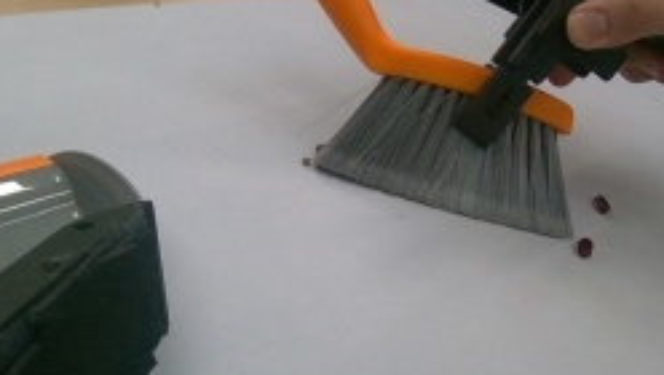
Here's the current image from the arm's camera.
Along the camera's viewing axis, the brush located at (451, 143) is 31.2 cm out.
Along the camera's viewing axis, the point at (638, 304) is 26.9 cm out.
Along the camera's viewing axis, the point at (544, 180) is 31.6 cm out.
Along the camera's viewing axis, the point at (62, 196) is 25.0 cm out.
Along the camera's viewing axis, the point at (108, 183) is 24.0 cm out.
Along the camera's viewing axis, the point at (330, 36) is 49.2 cm out.
The direct distance between the point at (330, 36) and the point at (638, 304) works out to 32.5 cm.
The point at (560, 220) sits 31.3 cm from the camera.
